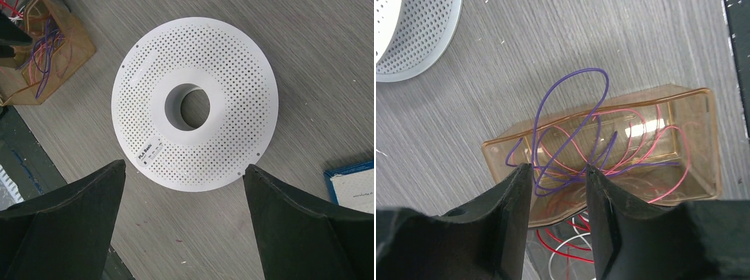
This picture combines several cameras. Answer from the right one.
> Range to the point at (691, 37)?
about 18.3cm
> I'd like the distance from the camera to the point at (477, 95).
about 22.6cm
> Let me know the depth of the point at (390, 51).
about 22.3cm
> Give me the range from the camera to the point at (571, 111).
about 21.6cm
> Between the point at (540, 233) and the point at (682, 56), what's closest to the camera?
the point at (682, 56)
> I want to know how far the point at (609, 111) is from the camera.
about 17.2cm
